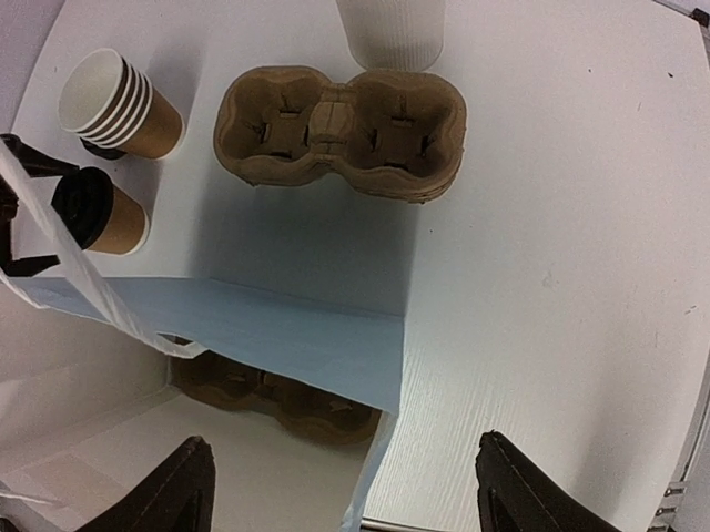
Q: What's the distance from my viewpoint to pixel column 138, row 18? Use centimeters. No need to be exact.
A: About 44 centimeters.
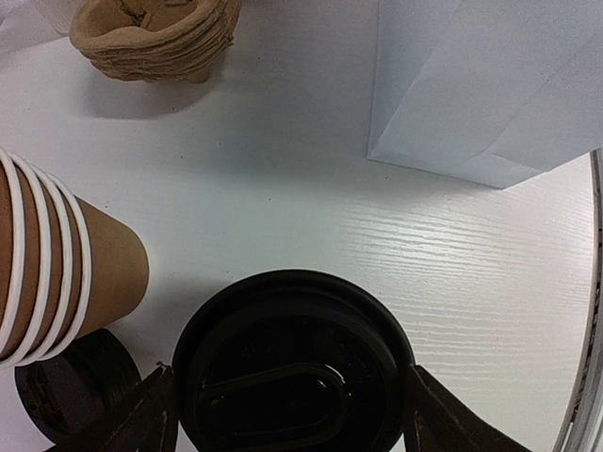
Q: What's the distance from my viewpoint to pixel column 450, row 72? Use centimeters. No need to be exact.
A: About 10 centimeters.
